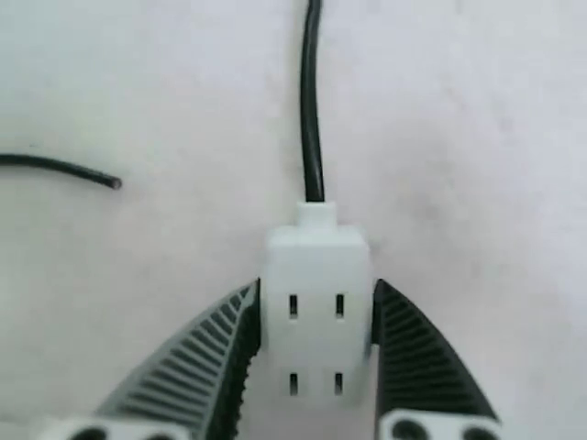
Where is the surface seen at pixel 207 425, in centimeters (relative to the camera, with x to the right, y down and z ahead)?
(-1.5, 4.1, 8.2)

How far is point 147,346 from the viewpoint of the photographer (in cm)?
13.4

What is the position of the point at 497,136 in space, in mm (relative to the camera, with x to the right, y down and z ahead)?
(59, -22, 116)

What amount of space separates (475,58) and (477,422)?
89mm

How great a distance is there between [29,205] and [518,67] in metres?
0.142

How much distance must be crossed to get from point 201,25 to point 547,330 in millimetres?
135

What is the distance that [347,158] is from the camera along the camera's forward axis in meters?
0.119

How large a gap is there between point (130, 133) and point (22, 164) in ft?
0.108

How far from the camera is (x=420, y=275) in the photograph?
12.6cm

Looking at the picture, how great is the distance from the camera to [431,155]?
0.387 feet

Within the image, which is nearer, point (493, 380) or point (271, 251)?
point (271, 251)

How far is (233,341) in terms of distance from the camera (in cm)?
10.5

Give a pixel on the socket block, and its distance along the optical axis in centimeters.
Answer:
(315, 303), 10.7 centimeters

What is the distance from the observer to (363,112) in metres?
0.116

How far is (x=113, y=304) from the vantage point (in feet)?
0.428

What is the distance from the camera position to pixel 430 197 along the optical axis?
0.120 m

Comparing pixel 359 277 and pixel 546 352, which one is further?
pixel 546 352

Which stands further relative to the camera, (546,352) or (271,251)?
(546,352)
